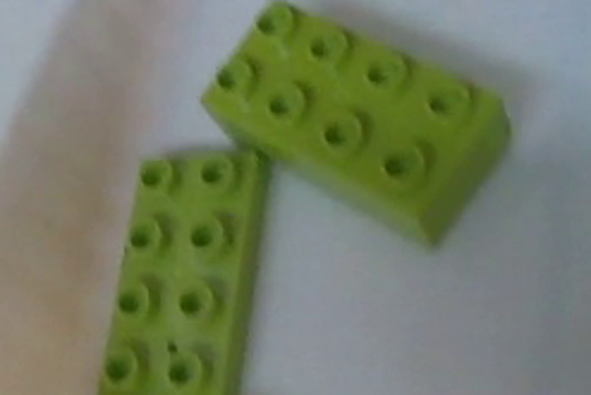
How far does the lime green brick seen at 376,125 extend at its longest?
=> ~6.5 cm.
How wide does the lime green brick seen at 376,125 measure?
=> ~3.2 cm.
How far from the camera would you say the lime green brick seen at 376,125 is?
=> ~20.2 cm.
